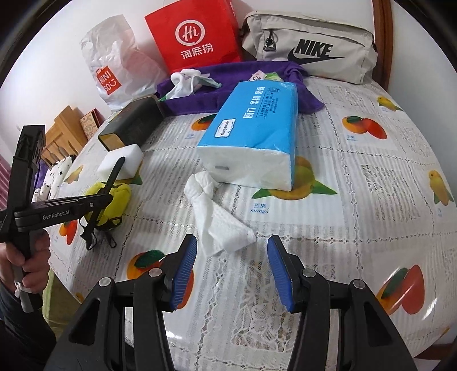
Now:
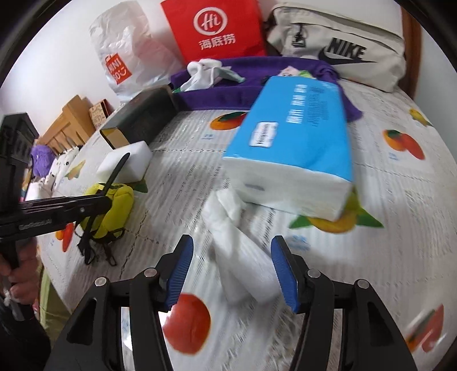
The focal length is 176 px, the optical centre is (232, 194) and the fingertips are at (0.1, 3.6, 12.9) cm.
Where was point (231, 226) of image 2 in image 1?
[206, 197]
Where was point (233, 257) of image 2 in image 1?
[208, 220]
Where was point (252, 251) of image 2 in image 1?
[223, 216]
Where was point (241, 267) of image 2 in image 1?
[216, 228]
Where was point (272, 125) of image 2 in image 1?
[231, 121]
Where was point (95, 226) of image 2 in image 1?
[99, 217]
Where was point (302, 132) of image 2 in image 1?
[253, 123]
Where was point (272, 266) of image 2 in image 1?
[238, 227]
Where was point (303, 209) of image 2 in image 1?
[263, 183]
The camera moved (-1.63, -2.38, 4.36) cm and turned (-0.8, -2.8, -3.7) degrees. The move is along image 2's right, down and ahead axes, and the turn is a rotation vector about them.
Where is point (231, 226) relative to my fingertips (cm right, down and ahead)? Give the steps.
In image 1: (206, 197)
Lens distortion: small
With the camera's turn undone = (206, 197) rotated by (0.8, 2.8, 3.7) degrees = (215, 193)
Shift in y = 193 − 226 = -33 px
Pixels from centre = 193 − 194 = -1 px
Depth = (focal length × move down − pixels from centre × move ahead) / shift = (176 × (-2.38) − (-1) × 4.36) / (-33) = (-418.88 − (-4.36)) / (-33) = -414.52 / (-33) = 12.6 cm
Right of the camera = (x − centre x) × depth / focal length = (231 − 232) × 12.6 / 176 = -0.1 cm
Down from the camera = (y − centre y) × depth / focal length = (226 − 194) × 12.6 / 176 = 2.3 cm
Offset = (right, down, depth) − fingertips = (-0.1, 2.3, 12.6) − (0.1, 3.6, 12.9) = (-0.2, -1.3, -0.3) cm
Between the fingers? maybe
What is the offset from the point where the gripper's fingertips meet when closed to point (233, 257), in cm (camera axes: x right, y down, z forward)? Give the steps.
In image 1: (208, 220)
Lens distortion: small
With the camera's turn undone = (208, 220) rotated by (0.8, 2.8, 3.7) degrees = (215, 216)
Shift in y = 216 − 257 = -41 px
Pixels from centre = 216 − 194 = 22 px
Depth = (focal length × move down − pixels from centre × move ahead) / shift = (176 × (-2.38) − 22 × 4.36) / (-41) = (-418.88 − 95.92) / (-41) = -514.8 / (-41) = 12.6 cm
Right of the camera ≈ 0.1 cm
Down from the camera ≈ 4.7 cm
Offset = (right, down, depth) − fingertips = (0.1, 4.7, 12.6) − (0.1, 3.6, 12.9) = (0.0, 1.1, -0.3) cm
Between the fingers? yes
